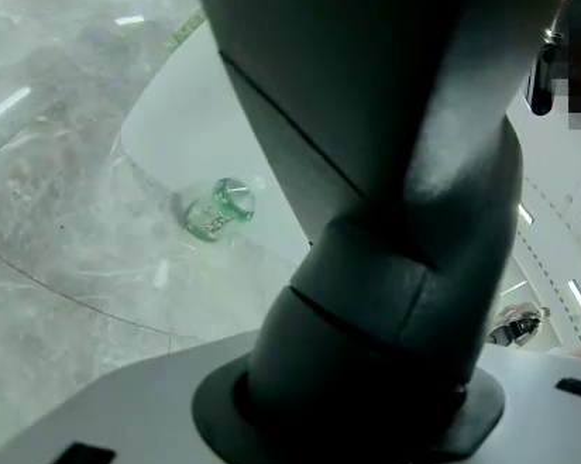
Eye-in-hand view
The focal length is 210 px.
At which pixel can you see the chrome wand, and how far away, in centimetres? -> No chrome wand visible.
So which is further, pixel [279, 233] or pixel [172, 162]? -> Pixel [279, 233].
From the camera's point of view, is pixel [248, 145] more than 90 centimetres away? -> Nope.
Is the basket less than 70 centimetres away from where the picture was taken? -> Not in the image.
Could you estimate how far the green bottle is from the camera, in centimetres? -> 43.4 centimetres.
